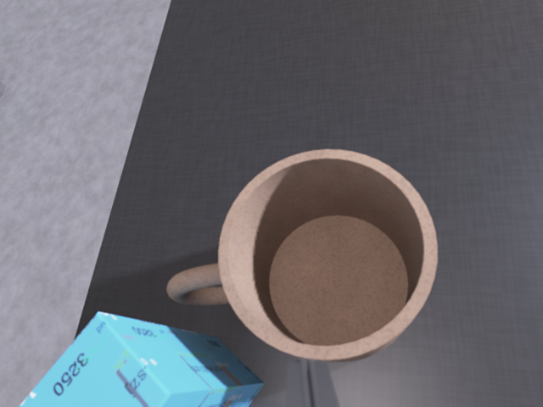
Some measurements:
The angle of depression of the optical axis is 62 degrees.
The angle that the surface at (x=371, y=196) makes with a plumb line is 0 degrees.
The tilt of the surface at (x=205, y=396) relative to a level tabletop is 90 degrees.
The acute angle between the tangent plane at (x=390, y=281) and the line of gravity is 90 degrees.
